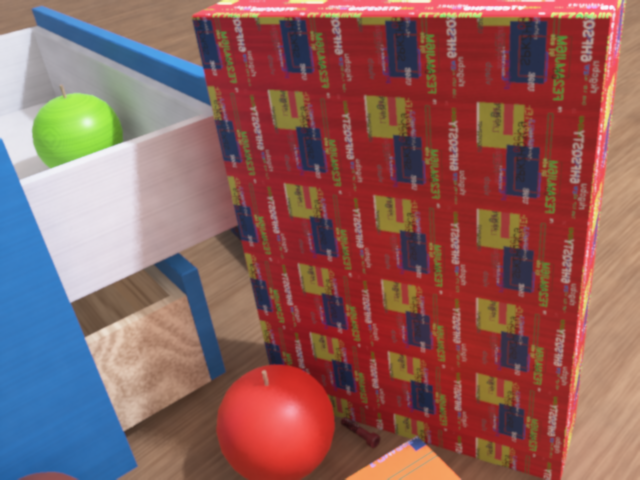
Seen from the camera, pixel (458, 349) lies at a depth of 37 cm.
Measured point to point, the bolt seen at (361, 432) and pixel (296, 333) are 8 cm apart.
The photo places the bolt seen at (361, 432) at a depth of 43 cm.
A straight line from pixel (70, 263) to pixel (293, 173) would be 14 cm long.
